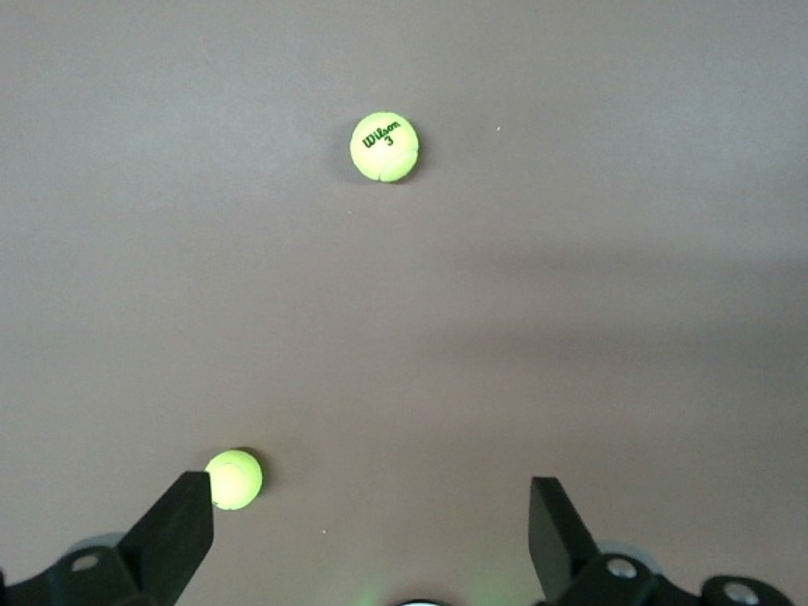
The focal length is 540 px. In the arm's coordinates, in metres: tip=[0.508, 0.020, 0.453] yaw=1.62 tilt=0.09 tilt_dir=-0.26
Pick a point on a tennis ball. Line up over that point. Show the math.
Tennis ball: pixel (383, 146)
Spot straight below the gripper: (407, 287)
Gap right in the picture ≈ -0.019 m
Gap up in the picture ≈ 0.148 m
Picture right, in the arm's axes = (cos(yaw), sin(yaw)) = (cos(1.62), sin(1.62)) = (-0.049, 0.999)
Picture up, in the arm's axes = (-sin(yaw), cos(yaw)) = (-0.999, -0.049)
Move = gap right × picture right + gap up × picture up = -0.019 × (-0.049, 0.999) + 0.148 × (-0.999, -0.049) = (-0.147, -0.026) m
New position = tip + move = (0.508, 0.020) + (-0.147, -0.026) = (0.361, -0.006) m
Distance to move = √((-0.147)² + (-0.026)²) = 0.149 m
Already lined up (within 0.02 m)? 0.149 ≥ 0.02, so no
